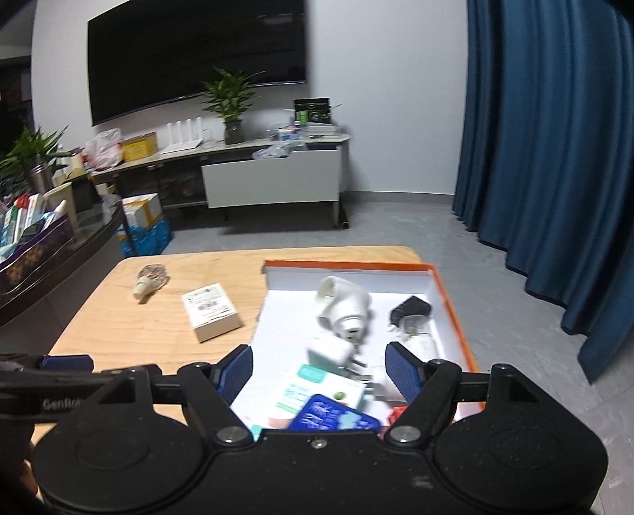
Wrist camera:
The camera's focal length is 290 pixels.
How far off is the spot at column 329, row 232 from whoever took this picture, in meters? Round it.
about 1.46 meters
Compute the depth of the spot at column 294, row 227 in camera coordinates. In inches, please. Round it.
about 59 inches
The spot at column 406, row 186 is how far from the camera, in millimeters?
about 1737 millimeters
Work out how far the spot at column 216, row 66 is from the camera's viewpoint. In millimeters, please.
about 1232 millimeters
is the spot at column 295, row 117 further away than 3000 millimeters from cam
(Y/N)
N
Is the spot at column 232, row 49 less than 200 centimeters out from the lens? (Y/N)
Y
